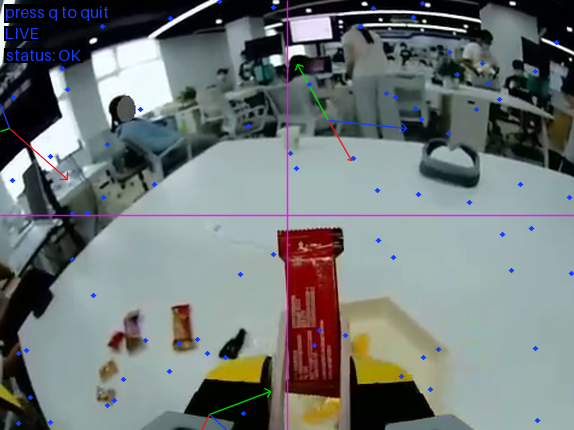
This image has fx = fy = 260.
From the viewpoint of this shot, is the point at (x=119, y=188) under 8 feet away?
No
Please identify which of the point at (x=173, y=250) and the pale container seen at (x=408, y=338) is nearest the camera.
The pale container seen at (x=408, y=338) is nearer the lens.
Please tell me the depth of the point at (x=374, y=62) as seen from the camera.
Estimated at 5.8 feet.
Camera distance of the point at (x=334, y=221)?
Its depth is about 1.7 feet.
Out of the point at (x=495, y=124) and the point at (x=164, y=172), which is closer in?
Closer: the point at (x=164, y=172)
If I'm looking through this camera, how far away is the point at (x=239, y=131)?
It's 7.8 feet away.
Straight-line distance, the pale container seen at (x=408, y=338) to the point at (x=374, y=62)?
I get 7.1 feet.
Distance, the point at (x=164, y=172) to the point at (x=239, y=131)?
The distance is about 2.8 feet.
